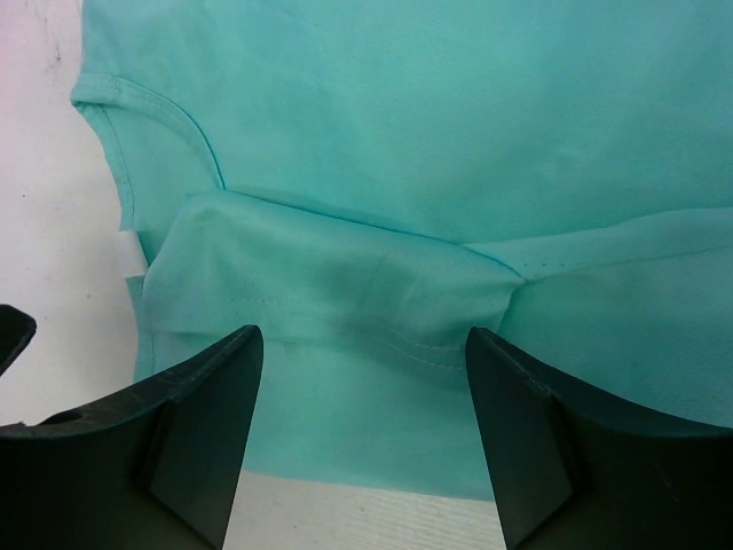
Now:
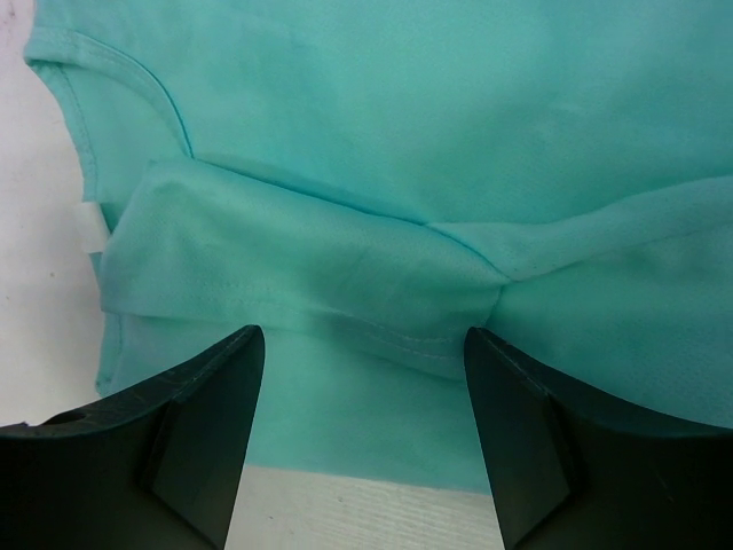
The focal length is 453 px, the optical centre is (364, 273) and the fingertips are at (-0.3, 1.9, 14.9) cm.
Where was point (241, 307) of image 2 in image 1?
[274, 321]
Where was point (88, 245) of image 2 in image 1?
[125, 270]
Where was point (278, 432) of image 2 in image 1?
[303, 445]
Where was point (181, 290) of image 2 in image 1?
[217, 307]
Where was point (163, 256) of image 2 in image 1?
[201, 276]
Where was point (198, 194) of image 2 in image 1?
[233, 219]
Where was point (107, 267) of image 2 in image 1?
[148, 289]
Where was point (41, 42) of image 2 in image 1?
[87, 87]
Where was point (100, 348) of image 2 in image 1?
[133, 366]
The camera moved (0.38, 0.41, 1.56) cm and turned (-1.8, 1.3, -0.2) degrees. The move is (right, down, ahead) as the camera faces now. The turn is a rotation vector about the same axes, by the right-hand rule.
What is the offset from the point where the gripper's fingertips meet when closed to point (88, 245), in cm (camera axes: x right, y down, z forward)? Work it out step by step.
In image 1: (125, 270)
Lens distortion: small
Corrected for the turn = (125, 270) rotated by (1.8, -1.3, 0.2) degrees = (112, 255)
Shift in x = 112 - 88 = 24 px
Pixels from centre = 112 - 364 = -252 px
Depth = (focal length * move right - pixels from centre * move ahead) / shift = (453 * 0.38 - (-252) * 1.56) / 24 = (172.14 - (-393.12)) / 24 = 565.26 / 24 = 23.6 cm
Right of the camera ≈ -14.6 cm
Down from the camera ≈ -1.5 cm
Offset = (right, down, depth) - fingertips = (-14.6, -1.5, 23.6) - (-0.3, 1.9, 14.9) = (-14.3, -3.4, 8.7) cm
Between the fingers? no
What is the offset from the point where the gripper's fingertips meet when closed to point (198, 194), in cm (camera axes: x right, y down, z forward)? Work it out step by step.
In image 1: (233, 219)
Lens distortion: small
Corrected for the turn = (233, 219) rotated by (1.8, -1.3, 0.2) degrees = (221, 204)
Shift in x = 221 - 198 = 23 px
Pixels from centre = 221 - 364 = -143 px
Depth = (focal length * move right - pixels from centre * move ahead) / shift = (453 * 0.38 - (-143) * 1.56) / 23 = (172.14 - (-223.08)) / 23 = 395.22 / 23 = 17.2 cm
Right of the camera = (x - centre x) * depth / focal length = (198 - 364) * 17.2 / 453 = -6.3 cm
Down from the camera = (y - centre y) * depth / focal length = (194 - 273) * 17.2 / 453 = -3.0 cm
Offset = (right, down, depth) - fingertips = (-6.3, -3.0, 17.2) - (-0.3, 1.9, 14.9) = (-6.0, -4.9, 2.3) cm
Between the fingers? no
